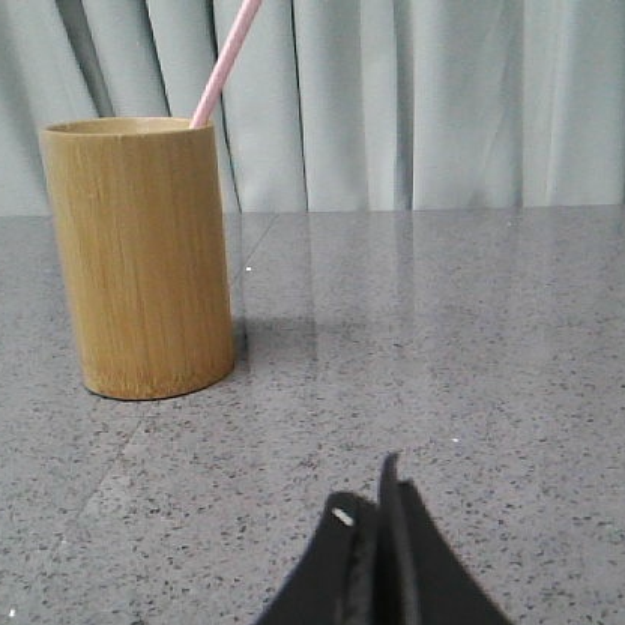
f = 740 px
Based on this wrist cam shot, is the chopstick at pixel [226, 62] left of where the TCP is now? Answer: Yep
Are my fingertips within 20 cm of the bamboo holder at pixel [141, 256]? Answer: Nope
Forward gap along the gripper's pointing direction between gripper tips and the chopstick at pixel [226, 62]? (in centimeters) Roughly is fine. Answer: 29
